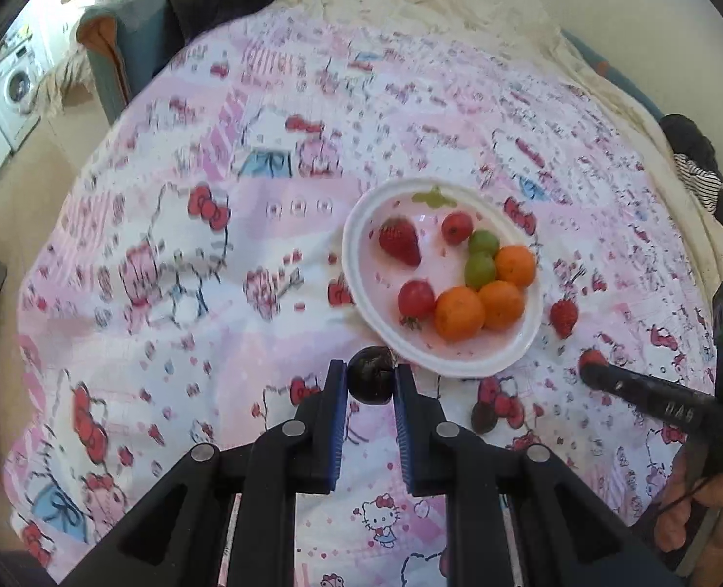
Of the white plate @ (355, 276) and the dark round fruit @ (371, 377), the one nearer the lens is the dark round fruit.
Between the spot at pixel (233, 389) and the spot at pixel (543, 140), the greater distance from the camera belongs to the spot at pixel (543, 140).
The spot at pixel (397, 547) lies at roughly 140 mm from the camera.
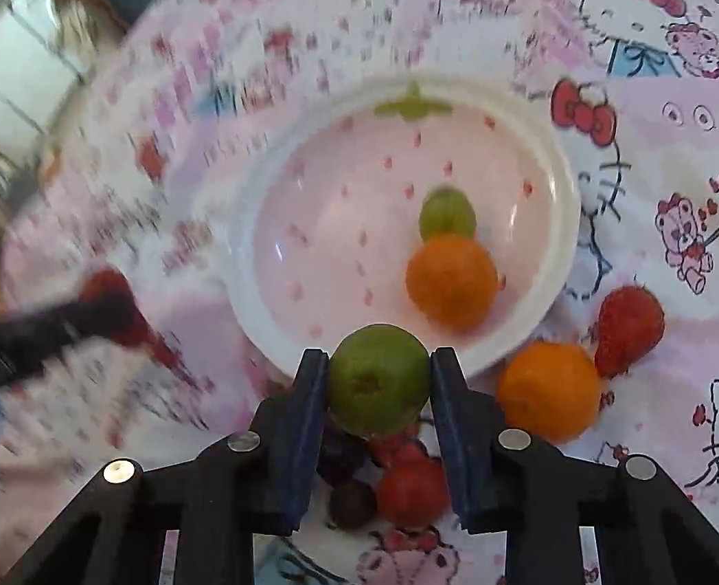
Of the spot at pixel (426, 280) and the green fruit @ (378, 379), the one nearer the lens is the green fruit @ (378, 379).
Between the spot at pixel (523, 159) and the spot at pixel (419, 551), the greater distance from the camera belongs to the spot at pixel (523, 159).
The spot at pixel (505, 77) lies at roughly 230 mm from the camera.
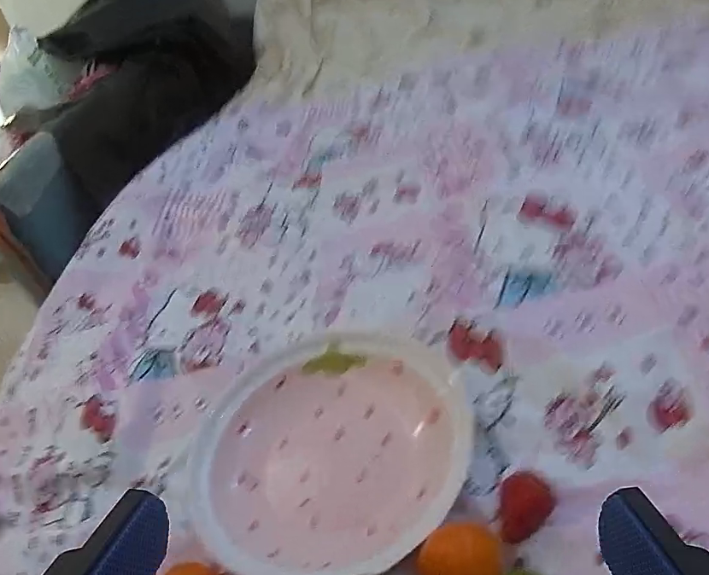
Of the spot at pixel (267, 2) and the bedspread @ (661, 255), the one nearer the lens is the bedspread @ (661, 255).
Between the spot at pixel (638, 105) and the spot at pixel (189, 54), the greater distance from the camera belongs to the spot at pixel (189, 54).
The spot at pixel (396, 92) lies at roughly 806 mm from the camera.
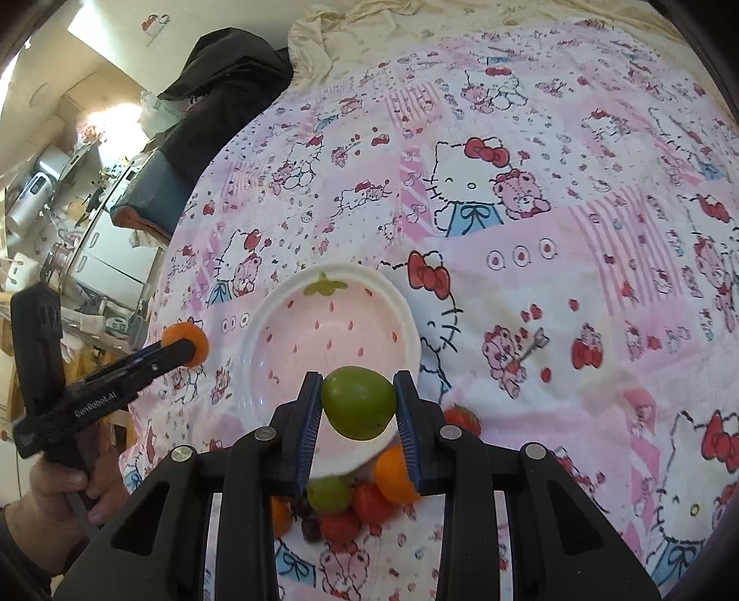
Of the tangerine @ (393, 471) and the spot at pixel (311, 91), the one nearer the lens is the tangerine @ (393, 471).
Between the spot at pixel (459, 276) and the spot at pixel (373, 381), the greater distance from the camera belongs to the spot at pixel (459, 276).
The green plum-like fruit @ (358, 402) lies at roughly 101 mm from the camera.
